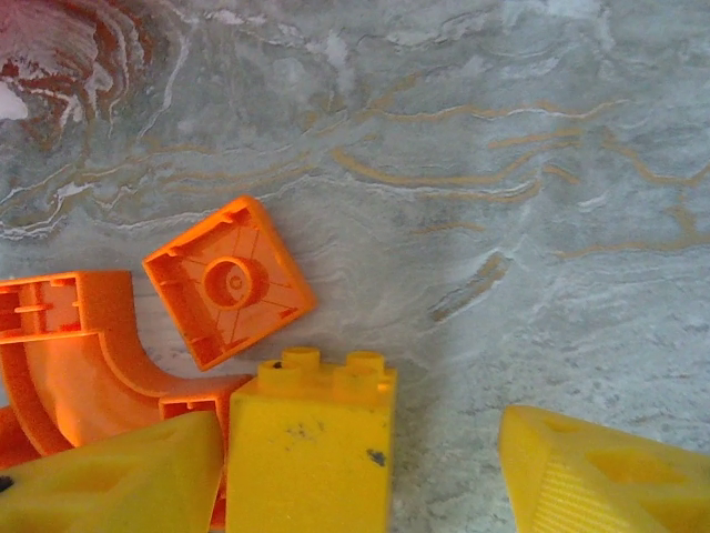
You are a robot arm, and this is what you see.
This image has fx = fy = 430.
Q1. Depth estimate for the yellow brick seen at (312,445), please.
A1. 0.083 m

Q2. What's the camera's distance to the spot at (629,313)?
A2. 0.104 m

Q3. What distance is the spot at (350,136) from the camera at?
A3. 0.113 m

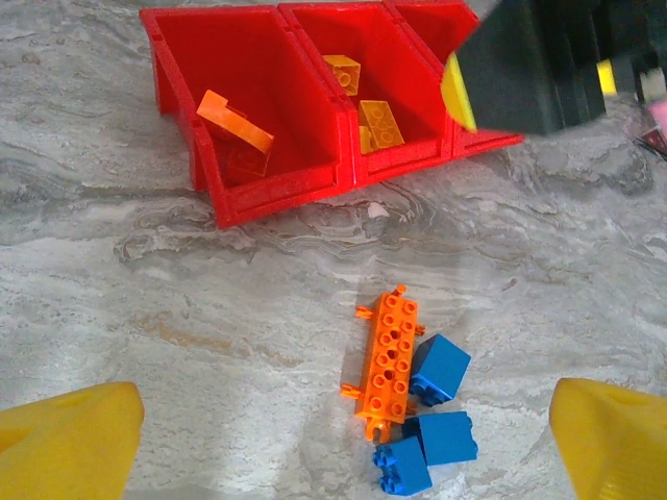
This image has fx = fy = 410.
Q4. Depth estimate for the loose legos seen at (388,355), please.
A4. 0.304 m

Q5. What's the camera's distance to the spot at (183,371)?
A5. 0.279 m

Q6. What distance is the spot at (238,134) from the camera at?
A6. 0.300 m

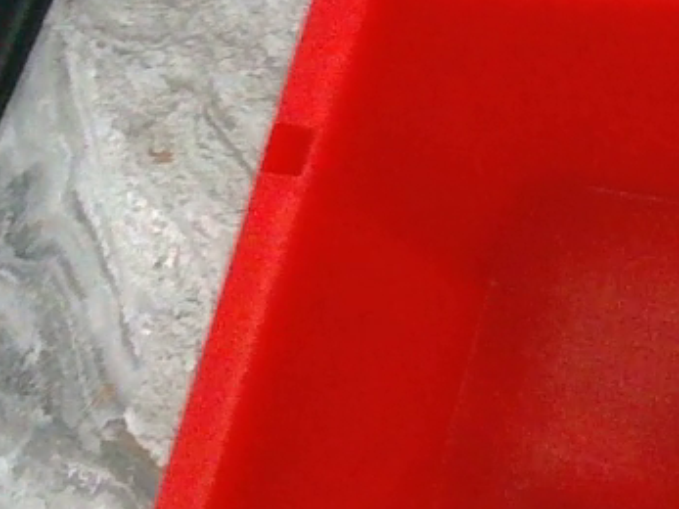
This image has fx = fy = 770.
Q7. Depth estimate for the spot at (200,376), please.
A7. 0.103 m

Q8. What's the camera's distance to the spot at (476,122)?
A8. 0.124 m

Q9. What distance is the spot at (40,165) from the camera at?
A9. 0.243 m

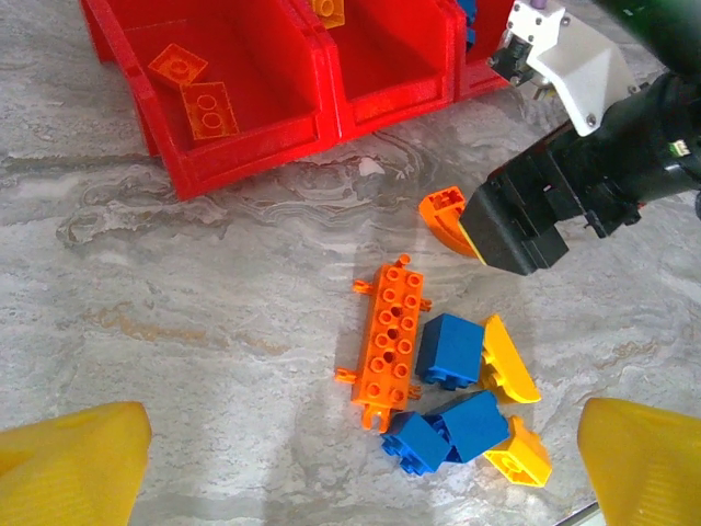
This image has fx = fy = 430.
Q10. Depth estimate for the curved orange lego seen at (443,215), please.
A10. 0.328 m

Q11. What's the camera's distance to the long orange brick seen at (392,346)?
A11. 0.283 m

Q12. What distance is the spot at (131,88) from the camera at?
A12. 0.236 m

